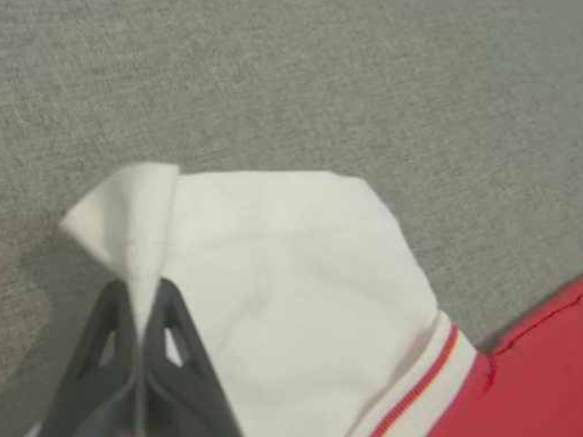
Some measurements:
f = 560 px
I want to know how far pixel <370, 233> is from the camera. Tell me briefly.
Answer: I'd estimate 17.0 centimetres.
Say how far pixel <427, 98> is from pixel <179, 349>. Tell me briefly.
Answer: approx 16.5 centimetres
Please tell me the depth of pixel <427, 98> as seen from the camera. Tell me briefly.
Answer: The depth is 22.5 centimetres.
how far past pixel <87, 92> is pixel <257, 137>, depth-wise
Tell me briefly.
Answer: It's 2.9 centimetres deeper.
